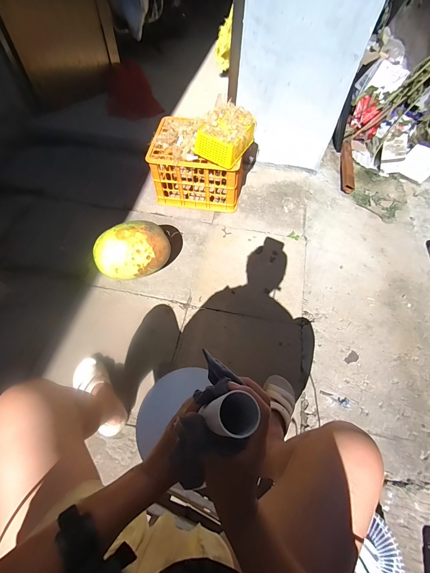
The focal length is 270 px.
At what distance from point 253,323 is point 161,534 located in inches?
30.95

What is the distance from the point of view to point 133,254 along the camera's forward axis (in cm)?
107.1

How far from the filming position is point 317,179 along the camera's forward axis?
1628 mm

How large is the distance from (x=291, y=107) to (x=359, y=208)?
26.37 inches

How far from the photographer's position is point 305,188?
1.59 m

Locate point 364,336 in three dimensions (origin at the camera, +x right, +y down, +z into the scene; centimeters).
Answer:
(63.8, 21.4, 114.6)

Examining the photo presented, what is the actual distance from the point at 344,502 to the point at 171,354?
0.77 meters

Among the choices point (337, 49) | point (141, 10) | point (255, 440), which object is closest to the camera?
point (255, 440)

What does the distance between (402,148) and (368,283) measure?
100.7 cm

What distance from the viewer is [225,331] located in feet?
3.73

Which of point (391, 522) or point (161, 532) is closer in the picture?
point (161, 532)

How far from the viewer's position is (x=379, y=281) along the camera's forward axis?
1.30m

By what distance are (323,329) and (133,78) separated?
2016 mm

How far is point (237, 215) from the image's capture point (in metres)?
1.49

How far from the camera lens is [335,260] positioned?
136.4 centimetres

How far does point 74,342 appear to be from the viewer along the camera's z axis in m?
1.08

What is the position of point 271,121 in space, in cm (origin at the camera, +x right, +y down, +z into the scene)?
(30.6, -89.4, 145.3)

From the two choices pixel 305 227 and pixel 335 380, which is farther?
pixel 305 227

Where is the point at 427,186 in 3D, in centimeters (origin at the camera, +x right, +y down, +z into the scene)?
(129.0, -60.6, 162.7)

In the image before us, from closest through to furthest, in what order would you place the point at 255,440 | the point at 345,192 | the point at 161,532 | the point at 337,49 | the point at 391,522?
the point at 255,440, the point at 161,532, the point at 391,522, the point at 337,49, the point at 345,192

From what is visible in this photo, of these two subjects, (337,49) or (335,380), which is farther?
(337,49)

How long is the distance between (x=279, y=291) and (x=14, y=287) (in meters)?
1.21

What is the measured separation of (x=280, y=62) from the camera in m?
1.23
